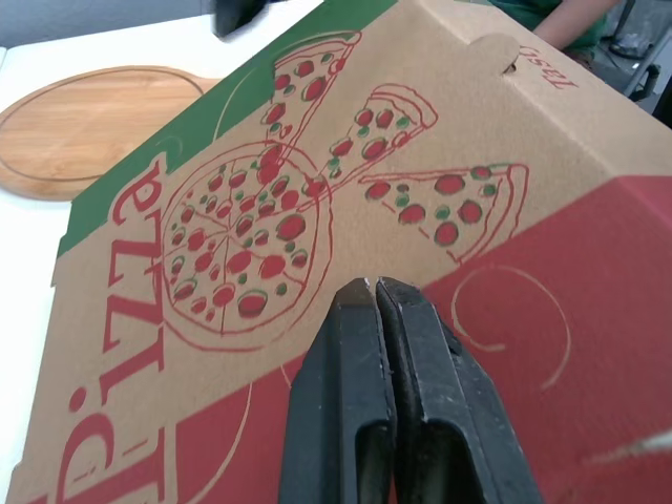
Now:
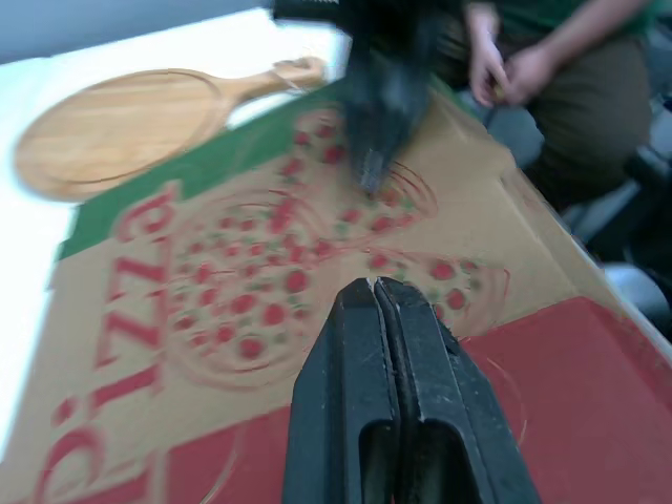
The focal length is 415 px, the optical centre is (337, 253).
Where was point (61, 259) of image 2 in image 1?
[62, 255]
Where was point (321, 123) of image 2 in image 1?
[299, 61]
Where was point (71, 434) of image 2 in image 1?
[85, 422]
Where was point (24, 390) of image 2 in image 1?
[39, 386]
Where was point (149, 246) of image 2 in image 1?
[142, 223]
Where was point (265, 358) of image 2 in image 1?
[267, 313]
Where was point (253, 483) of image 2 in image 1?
[268, 445]
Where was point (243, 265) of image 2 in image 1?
[235, 222]
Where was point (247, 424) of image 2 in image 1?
[256, 385]
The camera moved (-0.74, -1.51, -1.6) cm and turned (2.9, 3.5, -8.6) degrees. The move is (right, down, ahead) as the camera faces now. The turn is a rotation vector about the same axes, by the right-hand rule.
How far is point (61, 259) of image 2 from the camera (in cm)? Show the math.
Same point in image 1: (62, 255)
Lens distortion: small
With the camera's turn undone = (62, 255) rotated by (-2.9, -3.5, 8.6) degrees = (26, 232)
Shift in x = 26 - 61 = -35 px
Pixels from centre = 26 - 337 = -311 px
Depth = (focal length · move right - pixels from centre · move ahead) / shift = (415 · (-0.74) - (-311) · (-1.6)) / (-35) = (-307.1 - 497.6) / (-35) = -804.7 / (-35) = 23.0 cm
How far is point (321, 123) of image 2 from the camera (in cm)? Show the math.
Same point in image 1: (299, 61)
Lens distortion: small
With the camera's turn undone = (299, 61) rotated by (-2.9, -3.5, 8.6) degrees = (302, 80)
Shift in y = 80 - 123 = -43 px
Pixels from centre = 80 - 253 = -173 px
Depth = (focal length · move down - pixels from centre · move ahead) / shift = (415 · (-1.51) - (-173) · (-1.6)) / (-43) = (-626.65 - 276.8) / (-43) = -903.45 / (-43) = 21.0 cm
